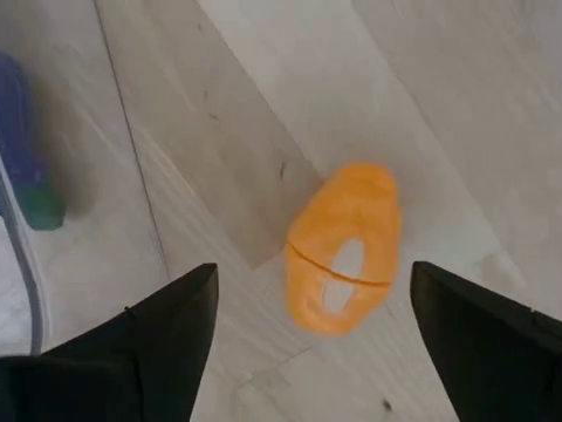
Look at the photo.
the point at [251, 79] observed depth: 15.1 centimetres.
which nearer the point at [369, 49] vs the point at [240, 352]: The point at [369, 49].
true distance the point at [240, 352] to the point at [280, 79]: 12.6 centimetres.
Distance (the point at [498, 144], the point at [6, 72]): 19.4 centimetres.
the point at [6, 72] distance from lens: 14.4 centimetres.
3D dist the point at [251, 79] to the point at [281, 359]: 12.8 centimetres.
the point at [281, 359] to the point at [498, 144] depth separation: 3.1 centimetres.
